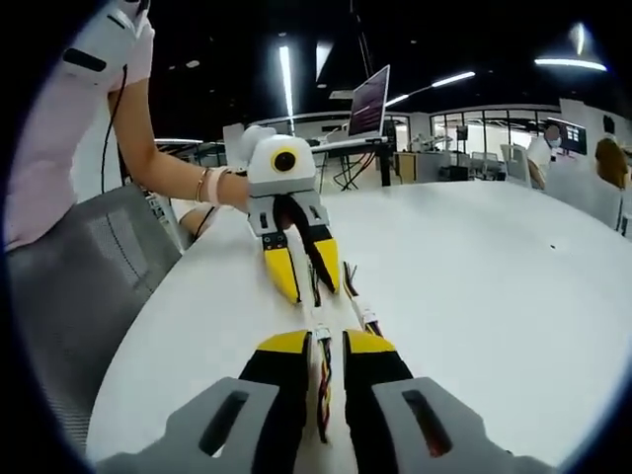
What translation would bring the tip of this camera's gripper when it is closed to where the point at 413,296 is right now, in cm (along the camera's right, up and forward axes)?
(6.9, 0.5, 3.9)

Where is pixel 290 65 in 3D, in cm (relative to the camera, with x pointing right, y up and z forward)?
(-55.5, 306.3, 267.7)

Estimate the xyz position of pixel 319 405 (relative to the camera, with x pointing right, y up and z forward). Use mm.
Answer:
(-2, -94, 91)

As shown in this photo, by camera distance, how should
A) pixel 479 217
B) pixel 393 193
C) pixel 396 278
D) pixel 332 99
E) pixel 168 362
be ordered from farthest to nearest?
pixel 332 99 → pixel 393 193 → pixel 479 217 → pixel 396 278 → pixel 168 362

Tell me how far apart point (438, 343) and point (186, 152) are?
652.5 centimetres

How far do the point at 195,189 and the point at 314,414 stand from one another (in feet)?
1.06

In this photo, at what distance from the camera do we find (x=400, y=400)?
0.05m

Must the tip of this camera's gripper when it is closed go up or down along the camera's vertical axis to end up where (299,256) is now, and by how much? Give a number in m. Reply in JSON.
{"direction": "up", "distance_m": 0.035}

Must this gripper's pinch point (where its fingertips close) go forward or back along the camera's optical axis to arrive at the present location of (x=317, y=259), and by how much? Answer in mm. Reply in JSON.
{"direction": "forward", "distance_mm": 67}

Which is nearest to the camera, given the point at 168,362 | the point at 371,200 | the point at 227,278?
the point at 168,362

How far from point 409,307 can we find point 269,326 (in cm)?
11.6

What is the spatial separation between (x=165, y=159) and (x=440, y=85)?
17.380ft

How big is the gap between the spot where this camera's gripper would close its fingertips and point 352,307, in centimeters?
4.3

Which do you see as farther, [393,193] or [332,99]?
[332,99]

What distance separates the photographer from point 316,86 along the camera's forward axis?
384.4 cm

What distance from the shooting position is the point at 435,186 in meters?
0.59

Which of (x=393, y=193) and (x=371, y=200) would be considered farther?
(x=393, y=193)

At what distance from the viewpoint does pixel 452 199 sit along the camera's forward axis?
1.426ft

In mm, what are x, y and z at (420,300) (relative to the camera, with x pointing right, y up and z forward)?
(84, -52, 161)

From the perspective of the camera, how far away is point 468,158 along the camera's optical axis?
153.96 inches

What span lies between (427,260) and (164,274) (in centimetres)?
37.0

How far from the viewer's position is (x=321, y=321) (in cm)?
15.8

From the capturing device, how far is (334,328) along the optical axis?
149mm

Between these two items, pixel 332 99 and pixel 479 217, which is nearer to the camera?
pixel 479 217

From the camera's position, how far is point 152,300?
0.628ft

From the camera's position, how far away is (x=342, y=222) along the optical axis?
0.36 meters

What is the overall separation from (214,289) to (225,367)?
112 mm
